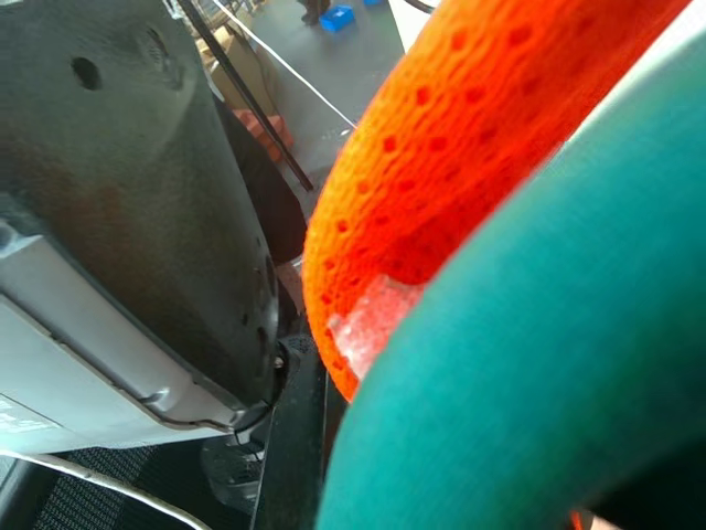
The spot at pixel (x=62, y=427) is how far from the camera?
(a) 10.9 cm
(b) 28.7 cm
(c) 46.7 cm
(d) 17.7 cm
(d) 17.7 cm
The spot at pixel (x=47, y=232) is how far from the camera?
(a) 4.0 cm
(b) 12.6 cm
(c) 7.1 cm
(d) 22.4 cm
(b) 12.6 cm
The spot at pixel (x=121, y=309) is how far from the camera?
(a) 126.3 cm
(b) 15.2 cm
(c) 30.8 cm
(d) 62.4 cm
(b) 15.2 cm
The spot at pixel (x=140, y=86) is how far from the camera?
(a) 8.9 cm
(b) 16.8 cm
(b) 16.8 cm
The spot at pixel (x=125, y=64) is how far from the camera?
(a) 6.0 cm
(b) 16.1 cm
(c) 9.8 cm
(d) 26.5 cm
(b) 16.1 cm
